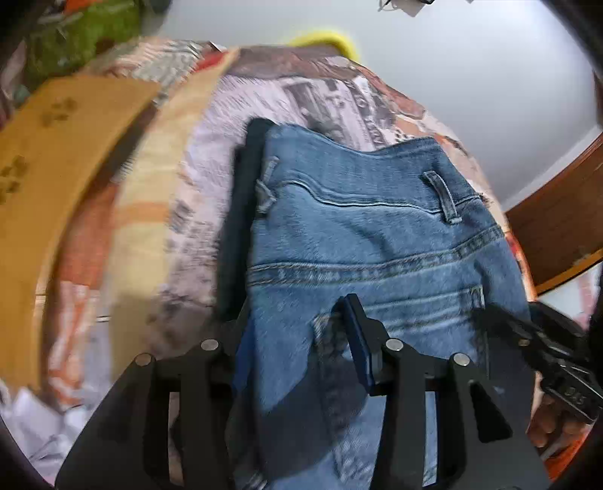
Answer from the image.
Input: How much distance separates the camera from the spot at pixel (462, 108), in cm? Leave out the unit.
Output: 97.8
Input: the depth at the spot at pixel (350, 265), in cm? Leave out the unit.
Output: 12.7
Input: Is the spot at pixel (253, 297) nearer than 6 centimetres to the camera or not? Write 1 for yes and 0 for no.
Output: 0
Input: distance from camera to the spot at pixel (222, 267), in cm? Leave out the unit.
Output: 15.3
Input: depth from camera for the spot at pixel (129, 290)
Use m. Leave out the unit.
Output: 0.131
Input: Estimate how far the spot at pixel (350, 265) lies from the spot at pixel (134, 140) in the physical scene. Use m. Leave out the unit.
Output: 0.307
